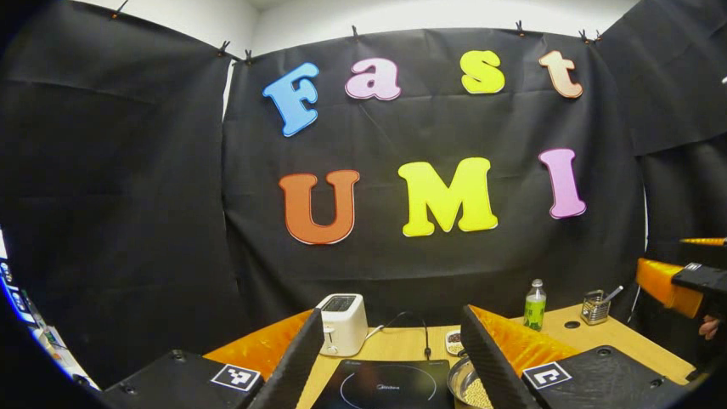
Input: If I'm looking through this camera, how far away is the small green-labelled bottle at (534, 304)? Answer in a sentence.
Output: Seen from the camera, the small green-labelled bottle at (534, 304) lies at a depth of 55.8 centimeters.
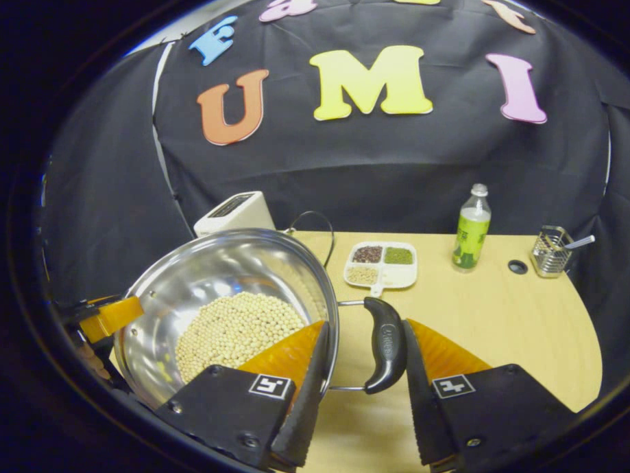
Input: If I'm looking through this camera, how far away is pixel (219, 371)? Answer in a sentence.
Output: Seen from the camera, pixel (219, 371) lies at a depth of 7.3 centimeters.
